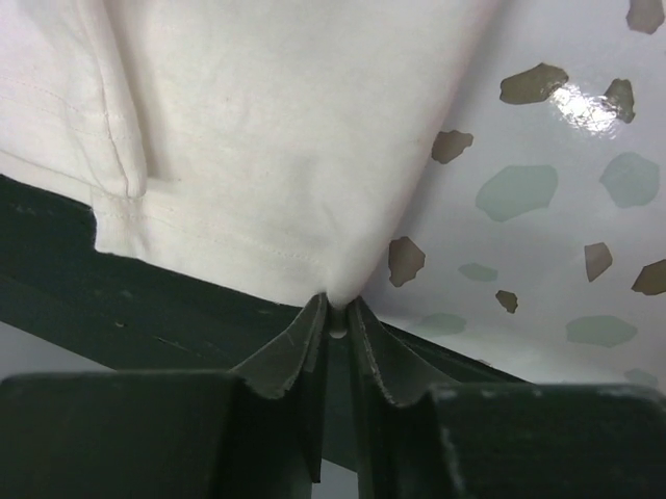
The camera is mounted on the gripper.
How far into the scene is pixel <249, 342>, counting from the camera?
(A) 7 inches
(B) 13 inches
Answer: A
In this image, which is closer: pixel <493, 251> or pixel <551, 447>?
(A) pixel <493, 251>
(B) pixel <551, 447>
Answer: B
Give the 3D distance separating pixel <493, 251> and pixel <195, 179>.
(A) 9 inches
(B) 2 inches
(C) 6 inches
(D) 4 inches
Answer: D
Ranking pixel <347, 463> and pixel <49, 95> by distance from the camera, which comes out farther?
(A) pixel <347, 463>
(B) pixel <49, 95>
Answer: A
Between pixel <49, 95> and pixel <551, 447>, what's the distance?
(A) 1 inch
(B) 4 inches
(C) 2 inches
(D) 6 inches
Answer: D
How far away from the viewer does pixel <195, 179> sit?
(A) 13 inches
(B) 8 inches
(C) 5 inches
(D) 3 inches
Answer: C
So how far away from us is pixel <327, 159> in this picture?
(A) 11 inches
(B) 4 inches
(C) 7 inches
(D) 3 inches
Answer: B
